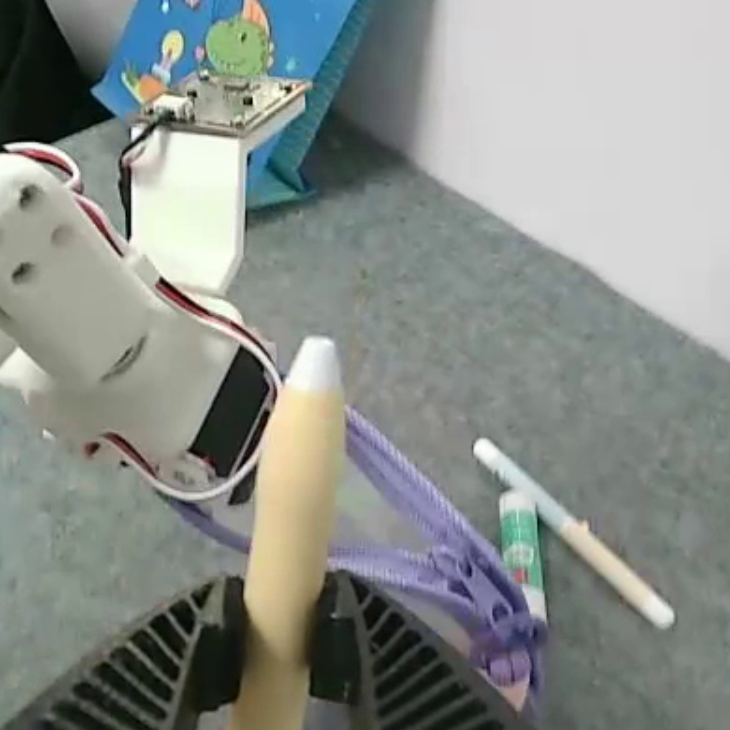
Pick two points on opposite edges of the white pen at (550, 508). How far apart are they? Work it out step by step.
Actual size ~ 14.2 cm
Edges: (479, 440), (671, 624)
Size in pixels = sqrt((671 - 479)**2 + (624 - 440)**2) = 266 px
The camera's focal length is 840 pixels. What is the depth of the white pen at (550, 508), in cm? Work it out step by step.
Distance = focal length * actual size / size in pixels = 840 * 14.2 / 266 = 44.8 cm
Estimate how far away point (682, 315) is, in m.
0.554
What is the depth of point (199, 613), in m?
0.118
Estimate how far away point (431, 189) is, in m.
0.657
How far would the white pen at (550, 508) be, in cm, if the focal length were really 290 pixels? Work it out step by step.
Distance = focal length * actual size / size in pixels = 290 * 14.2 / 266 = 15.5 cm
